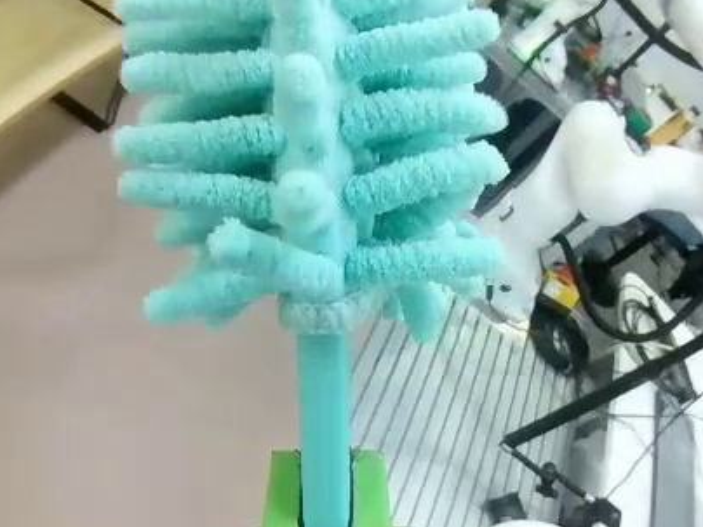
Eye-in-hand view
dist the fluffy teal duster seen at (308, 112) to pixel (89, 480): 0.54 metres
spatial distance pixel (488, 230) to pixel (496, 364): 0.25 metres
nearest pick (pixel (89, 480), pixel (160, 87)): pixel (160, 87)
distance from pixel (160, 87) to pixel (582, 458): 1.10 metres
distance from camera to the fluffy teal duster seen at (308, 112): 0.10 metres
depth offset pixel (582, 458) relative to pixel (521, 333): -0.16 metres
